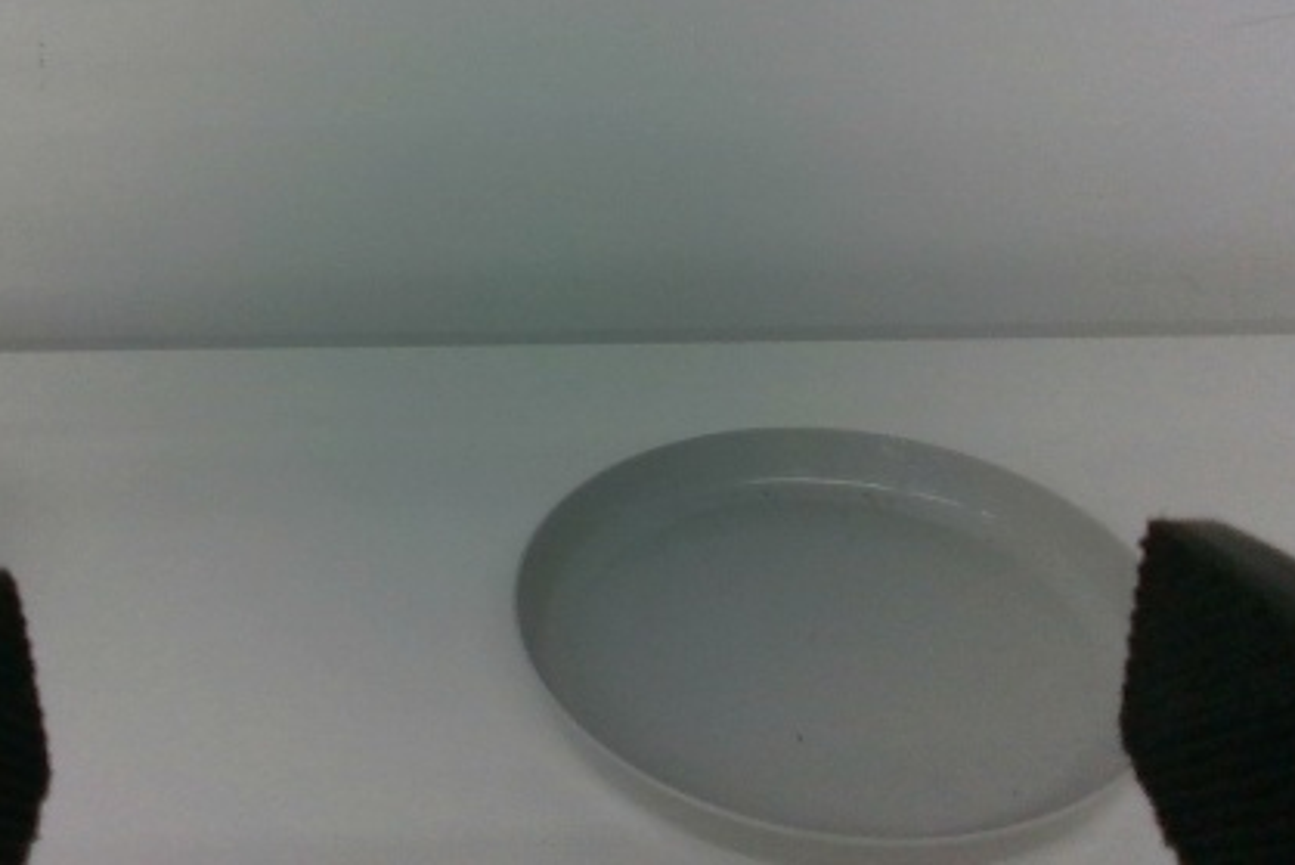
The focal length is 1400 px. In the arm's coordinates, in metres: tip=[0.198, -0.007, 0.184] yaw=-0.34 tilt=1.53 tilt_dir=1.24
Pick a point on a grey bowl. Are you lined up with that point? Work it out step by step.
Grey bowl: pixel (831, 618)
Going straight down, the gripper lands: below the image
Offset right in the image: about 0.086 m
Offset up in the image: about 0.278 m
Image right, in the arm's axes = (cos(yaw), sin(yaw)) = (cos(-0.34), sin(-0.34)) = (0.943, -0.333)
Image up, in the arm's axes = (-sin(yaw), cos(yaw)) = (0.333, 0.943)
Move = offset right * image right + offset up * image up = 0.086 * (0.943, -0.333) + 0.278 * (0.333, 0.943) = (0.174, 0.234) m
New position = tip + move = (0.198, -0.007) + (0.174, 0.234) = (0.372, 0.227) m
Length of the move = sqrt(0.174^2 + 0.234^2) = 0.292 m
Lined up (within 0.02 m)? 0.292 >= 0.02, so no
